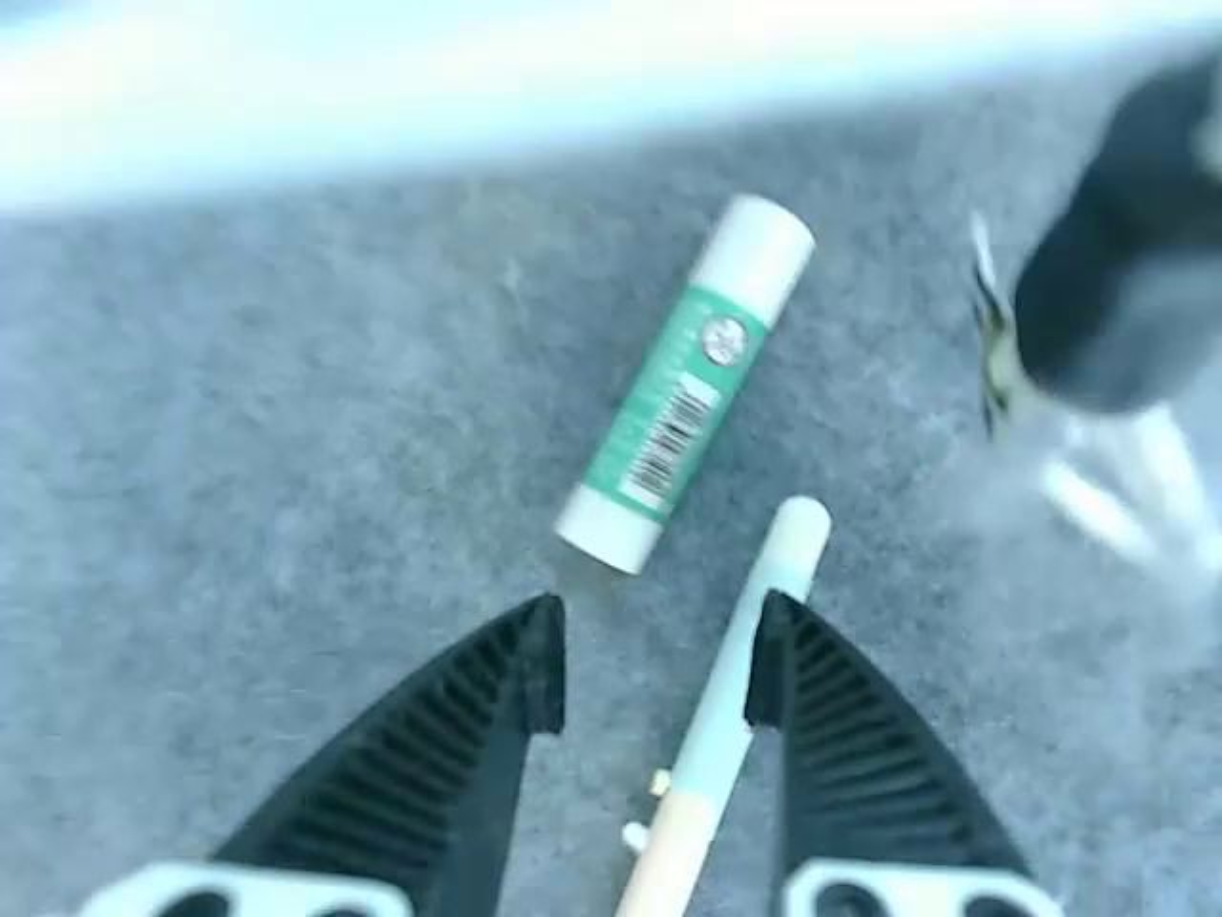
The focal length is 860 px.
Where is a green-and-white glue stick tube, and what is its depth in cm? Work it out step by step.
Pixel: (757, 253)
Endpoints: (594, 554), (782, 208)
Span in the image = √((782 − 594)² + (554 − 208)²) = 394 px
Actual span ≈ 8.3 cm
Depth = focal length × actual span ÷ span in the image = 860 × 8.3 ÷ 394 = 18.1 cm
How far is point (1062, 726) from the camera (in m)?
0.162
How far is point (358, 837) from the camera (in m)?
0.082
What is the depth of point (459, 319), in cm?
22.1
